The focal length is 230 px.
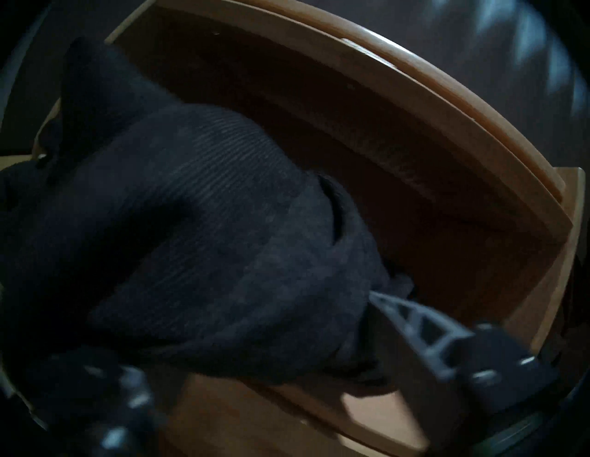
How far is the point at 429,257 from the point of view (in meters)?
0.298

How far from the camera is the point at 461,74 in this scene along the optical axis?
0.767m

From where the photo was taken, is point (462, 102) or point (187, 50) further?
point (187, 50)

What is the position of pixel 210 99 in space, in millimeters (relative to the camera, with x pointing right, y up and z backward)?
(-116, 182, -302)

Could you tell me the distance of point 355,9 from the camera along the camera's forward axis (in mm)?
801

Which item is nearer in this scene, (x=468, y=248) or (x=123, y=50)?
(x=123, y=50)

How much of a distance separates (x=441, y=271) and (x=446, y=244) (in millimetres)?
47

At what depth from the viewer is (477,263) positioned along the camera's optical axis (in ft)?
0.640

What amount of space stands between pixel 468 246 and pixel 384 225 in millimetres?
192

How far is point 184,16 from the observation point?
0.495ft

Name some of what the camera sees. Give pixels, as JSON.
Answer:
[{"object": "pants", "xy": [191, 239]}]

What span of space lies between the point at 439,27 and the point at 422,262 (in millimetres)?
1109

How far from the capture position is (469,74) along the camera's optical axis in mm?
756

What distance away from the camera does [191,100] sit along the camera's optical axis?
0.273m

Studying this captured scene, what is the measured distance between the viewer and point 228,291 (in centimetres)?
7.7

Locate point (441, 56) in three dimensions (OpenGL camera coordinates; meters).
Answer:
(0.627, 0.712, -0.770)

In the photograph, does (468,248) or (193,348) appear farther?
(468,248)

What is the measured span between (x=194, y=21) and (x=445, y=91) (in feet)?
0.675
